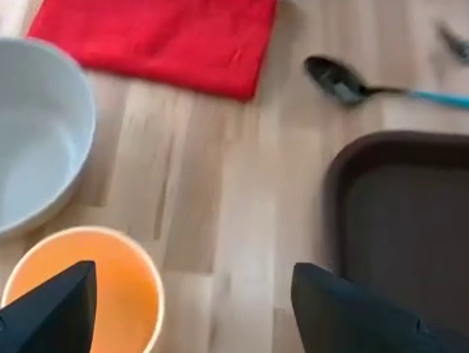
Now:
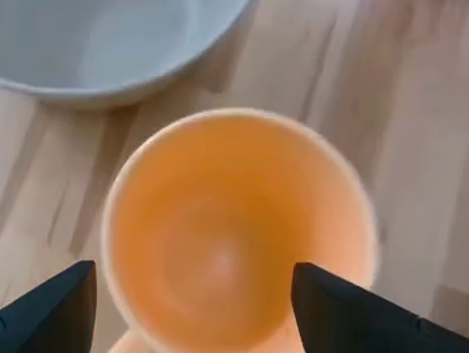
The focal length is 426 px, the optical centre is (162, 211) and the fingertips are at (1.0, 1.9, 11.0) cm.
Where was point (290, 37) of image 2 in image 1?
[144, 156]
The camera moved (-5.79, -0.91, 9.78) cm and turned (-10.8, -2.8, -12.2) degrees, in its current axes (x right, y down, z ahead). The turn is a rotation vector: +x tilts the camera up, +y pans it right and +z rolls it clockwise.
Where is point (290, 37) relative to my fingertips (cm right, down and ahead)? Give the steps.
Match in image 1: (144, 156)
Lens distortion: small
Corrected for the turn = (144, 156) rotated by (10.8, 2.8, 12.2) degrees = (186, 71)
Shift in x = 186 - 290 = -104 px
Pixels from centre = 186 - 162 = 24 px
Depth = (focal length * move right - pixels from centre * move ahead) / shift = (426 * (-5.79) - 24 * 9.78) / (-104) = (-2466.54 - 234.72) / (-104) = -2701.26 / (-104) = 26.0 cm
Right of the camera = (x - centre x) * depth / focal length = (290 - 162) * 26.0 / 426 = 7.8 cm
Down from the camera = (y - centre y) * depth / focal length = (37 - 211) * 26.0 / 426 = -10.6 cm
Offset = (right, down, depth) - fingertips = (7.8, -10.6, 26.0) - (1.0, 1.9, 11.0) = (6.8, -12.5, 15.0) cm
Would closing now pinch that exact spot? no
